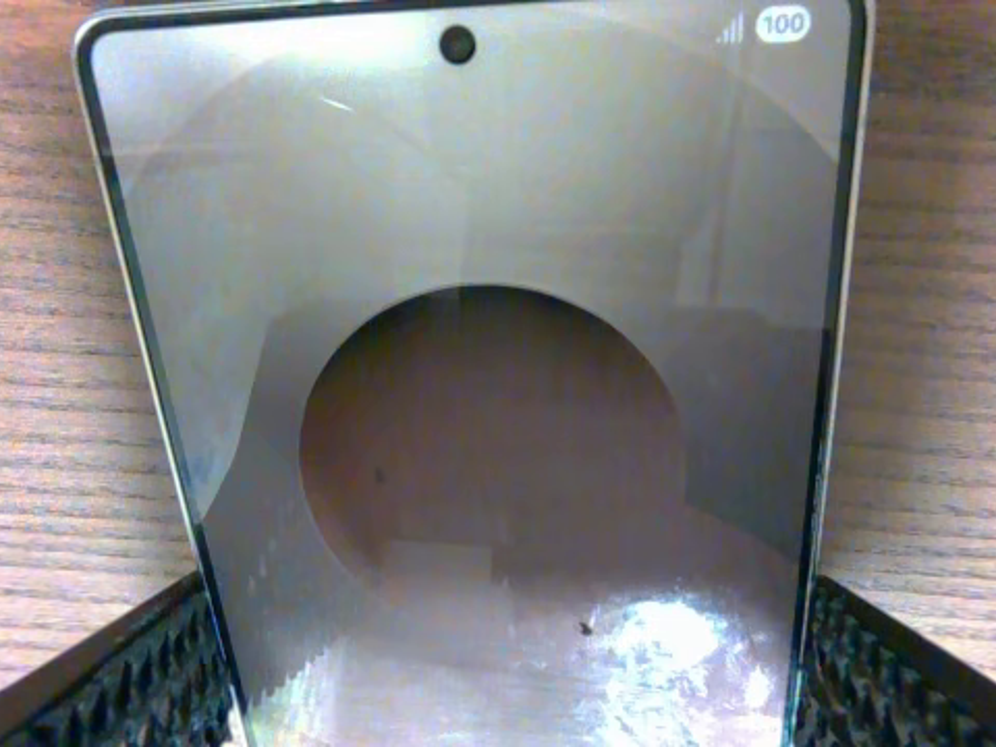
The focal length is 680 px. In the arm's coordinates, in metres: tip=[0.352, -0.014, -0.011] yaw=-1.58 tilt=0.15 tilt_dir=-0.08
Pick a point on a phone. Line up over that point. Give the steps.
Phone: pixel (484, 210)
Going straight down, the gripper lands at: (521, 612)
Offset right in the image ≈ -0.005 m
Offset up in the image ≈ 0.056 m
Image right, in the arm's axes = (cos(yaw), sin(yaw)) = (cos(-1.58), sin(-1.58)) = (-0.009, -1.000)
Image up, in the arm's axes = (-sin(yaw), cos(yaw)) = (1.000, -0.009)
Move = offset right × image right + offset up × image up = -0.005 × (-0.009, -1.000) + 0.056 × (1.000, -0.009) = (0.056, 0.004) m
Goal = tip + move = (0.352, -0.014) + (0.056, 0.004) = (0.408, -0.010) m
Length of the move = √(0.056² + 0.004²) = 0.056 m
Lined up already (within 0.02 m)? 0.056 ≥ 0.02, so no
